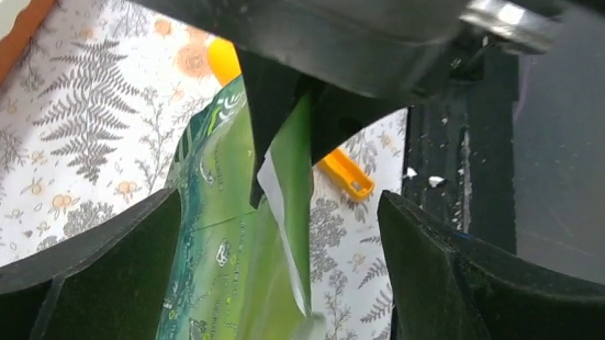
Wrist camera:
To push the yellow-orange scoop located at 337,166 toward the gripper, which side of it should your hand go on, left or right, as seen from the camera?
right
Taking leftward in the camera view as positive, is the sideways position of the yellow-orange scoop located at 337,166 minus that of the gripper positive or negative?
negative
